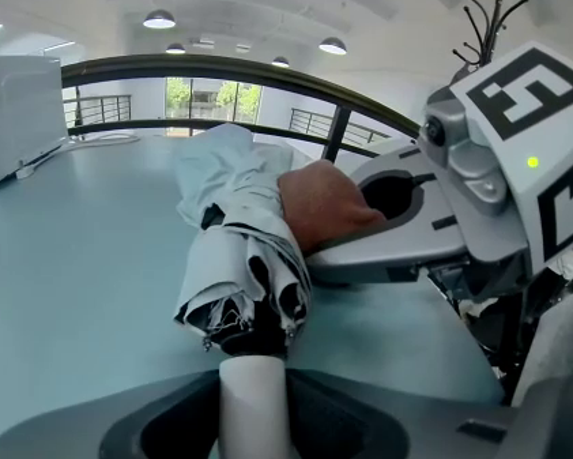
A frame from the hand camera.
[INFO] real distance the surface at column 359, row 151 to the folded pale grey umbrella at column 238, row 239: 1052 millimeters
[INFO] dist the surface at column 391, row 119 to the surface at column 252, row 218: 1050 millimeters
[INFO] lens-to-folded pale grey umbrella at column 238, row 239 distance: 105 millimeters
[INFO] distance between the surface at column 383, row 382 and the surface at column 78, row 136: 1012 millimeters
